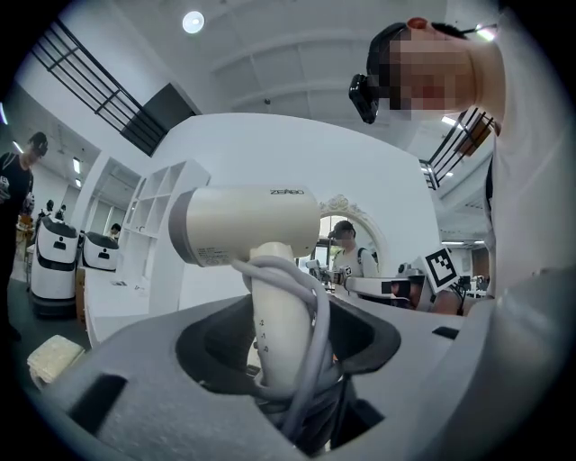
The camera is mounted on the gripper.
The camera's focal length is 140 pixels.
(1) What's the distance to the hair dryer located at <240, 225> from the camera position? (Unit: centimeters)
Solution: The camera is 9.6 cm from the hair dryer located at <240, 225>.
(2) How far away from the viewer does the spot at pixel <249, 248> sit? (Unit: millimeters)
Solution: Depth: 101 mm.
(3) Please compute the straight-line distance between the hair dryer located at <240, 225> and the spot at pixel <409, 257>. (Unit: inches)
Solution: I'd say 33.5 in.
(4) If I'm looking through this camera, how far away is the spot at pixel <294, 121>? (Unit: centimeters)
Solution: Close to 109.5 cm.
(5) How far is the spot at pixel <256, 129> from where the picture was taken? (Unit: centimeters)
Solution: Its depth is about 118.8 cm.
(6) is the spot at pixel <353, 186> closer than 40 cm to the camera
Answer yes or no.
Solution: No.
